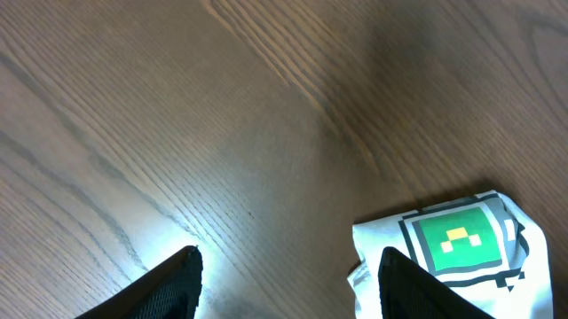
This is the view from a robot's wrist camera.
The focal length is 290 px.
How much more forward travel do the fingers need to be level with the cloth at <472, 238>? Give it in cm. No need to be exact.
14
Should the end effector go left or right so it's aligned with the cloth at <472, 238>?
right
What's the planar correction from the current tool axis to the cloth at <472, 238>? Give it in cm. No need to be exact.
right by 18 and down by 11
